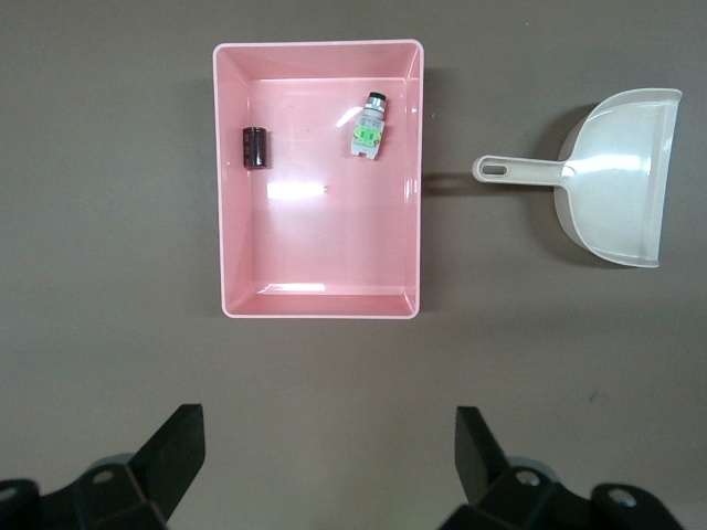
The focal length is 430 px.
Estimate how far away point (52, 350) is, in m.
0.64
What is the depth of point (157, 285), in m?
0.62
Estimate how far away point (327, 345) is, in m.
0.63
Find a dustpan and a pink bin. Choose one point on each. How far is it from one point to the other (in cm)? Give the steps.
Dustpan: at (610, 177), depth ≈ 58.6 cm
Pink bin: at (320, 226), depth ≈ 60.8 cm
Difference in the image plane ≈ 40.6 cm
Depth difference = 60.8 − 58.6 = 2.2 cm
Straight-line distance = √(difference in the image plane² + depth difference²) = √(40.6² + 2.2²) = 40.7 cm
